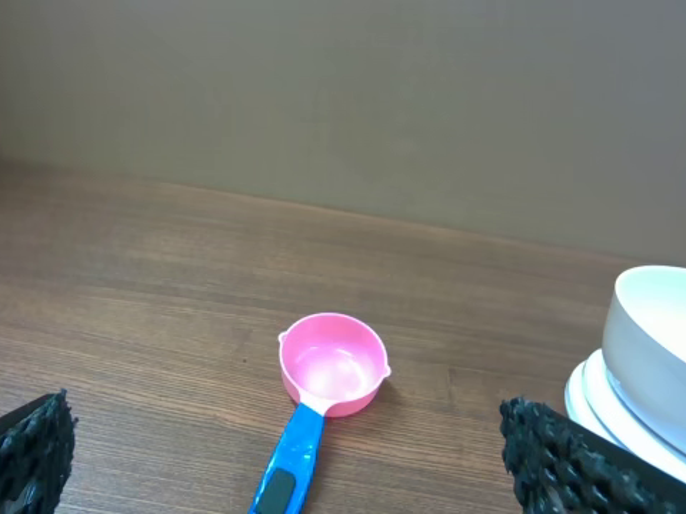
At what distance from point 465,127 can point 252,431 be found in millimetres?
442

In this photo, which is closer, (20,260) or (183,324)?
(183,324)

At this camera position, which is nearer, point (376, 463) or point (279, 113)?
point (376, 463)

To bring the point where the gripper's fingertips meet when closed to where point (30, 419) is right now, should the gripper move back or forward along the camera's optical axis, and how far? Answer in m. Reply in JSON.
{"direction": "back", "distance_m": 0.018}

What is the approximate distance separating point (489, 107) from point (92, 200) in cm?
48.8

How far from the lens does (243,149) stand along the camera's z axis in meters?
0.60

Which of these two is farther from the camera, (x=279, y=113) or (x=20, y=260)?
(x=279, y=113)

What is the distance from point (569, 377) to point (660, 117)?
0.35 m

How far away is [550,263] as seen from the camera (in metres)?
0.58

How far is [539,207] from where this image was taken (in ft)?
2.04

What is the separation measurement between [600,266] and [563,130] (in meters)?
0.17

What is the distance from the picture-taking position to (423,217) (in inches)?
25.10

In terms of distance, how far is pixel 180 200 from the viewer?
571mm

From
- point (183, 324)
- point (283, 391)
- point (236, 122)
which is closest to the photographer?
point (283, 391)

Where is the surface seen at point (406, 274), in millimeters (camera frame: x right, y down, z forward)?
(66, 19, 499)

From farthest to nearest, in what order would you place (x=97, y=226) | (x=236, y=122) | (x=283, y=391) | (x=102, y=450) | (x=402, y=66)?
(x=236, y=122) > (x=402, y=66) > (x=97, y=226) > (x=283, y=391) > (x=102, y=450)

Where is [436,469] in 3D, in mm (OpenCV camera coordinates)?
(58, 133, 295)

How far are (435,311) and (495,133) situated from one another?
0.26 meters

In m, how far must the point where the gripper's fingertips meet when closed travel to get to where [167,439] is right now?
0.22

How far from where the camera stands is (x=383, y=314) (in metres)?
0.43

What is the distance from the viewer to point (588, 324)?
0.47m

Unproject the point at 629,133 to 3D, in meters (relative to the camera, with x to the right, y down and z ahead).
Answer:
(0.332, -0.144, 0.570)

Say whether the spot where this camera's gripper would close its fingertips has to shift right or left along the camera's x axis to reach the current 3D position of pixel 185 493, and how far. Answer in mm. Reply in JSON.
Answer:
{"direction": "left", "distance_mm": 78}

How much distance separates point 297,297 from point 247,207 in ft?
0.65

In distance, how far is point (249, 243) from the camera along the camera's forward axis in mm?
503

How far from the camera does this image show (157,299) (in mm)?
394

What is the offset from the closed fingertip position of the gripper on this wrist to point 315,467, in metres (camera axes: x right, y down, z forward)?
(-0.007, 0.092, 0.180)
